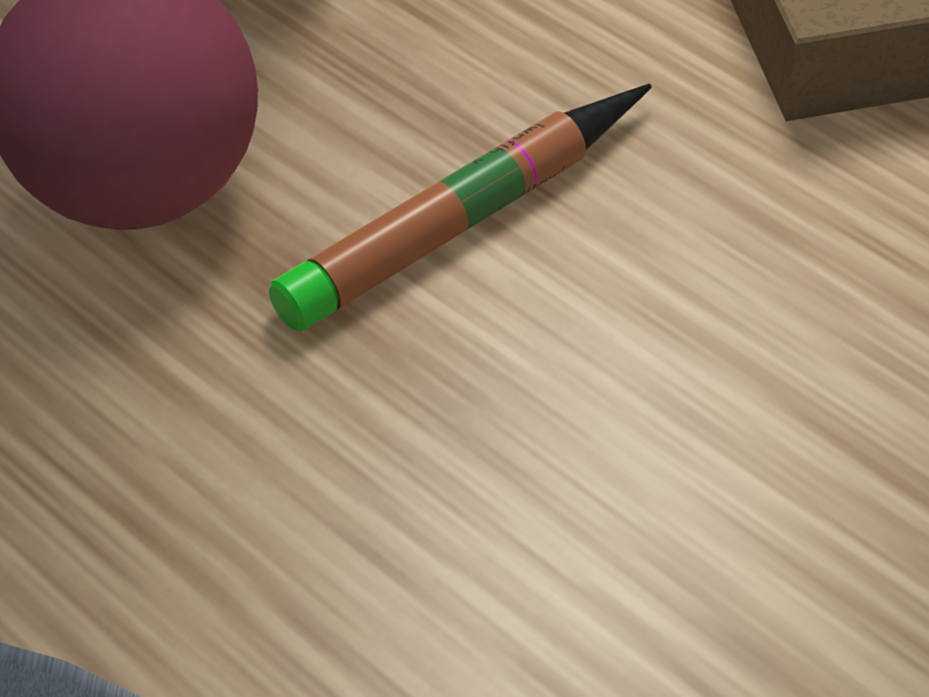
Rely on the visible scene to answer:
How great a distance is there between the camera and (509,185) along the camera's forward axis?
433 millimetres

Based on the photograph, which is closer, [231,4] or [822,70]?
[822,70]

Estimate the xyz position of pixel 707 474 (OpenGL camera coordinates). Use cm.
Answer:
(4.7, -2.4, -39.3)

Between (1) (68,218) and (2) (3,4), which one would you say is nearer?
(1) (68,218)

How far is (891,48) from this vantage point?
444mm

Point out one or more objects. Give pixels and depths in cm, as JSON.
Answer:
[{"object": "ball", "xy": [124, 106], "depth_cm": 39.9}]

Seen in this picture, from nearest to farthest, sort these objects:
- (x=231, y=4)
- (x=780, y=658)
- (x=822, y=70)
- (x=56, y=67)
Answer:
(x=780, y=658), (x=56, y=67), (x=822, y=70), (x=231, y=4)

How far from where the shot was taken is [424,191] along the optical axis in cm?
43.0

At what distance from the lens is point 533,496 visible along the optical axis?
39.1 cm

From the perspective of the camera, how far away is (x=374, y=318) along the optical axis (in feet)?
1.383

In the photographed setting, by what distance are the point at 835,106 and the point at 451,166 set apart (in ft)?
0.286

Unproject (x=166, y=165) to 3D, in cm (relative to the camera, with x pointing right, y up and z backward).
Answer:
(-6.0, 3.7, -40.7)

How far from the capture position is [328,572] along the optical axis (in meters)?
0.381

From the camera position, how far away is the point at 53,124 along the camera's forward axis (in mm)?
401

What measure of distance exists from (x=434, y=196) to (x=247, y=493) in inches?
3.06

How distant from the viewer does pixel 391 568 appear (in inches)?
15.01

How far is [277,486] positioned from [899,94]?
170 millimetres

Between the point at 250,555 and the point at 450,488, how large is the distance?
0.134 ft
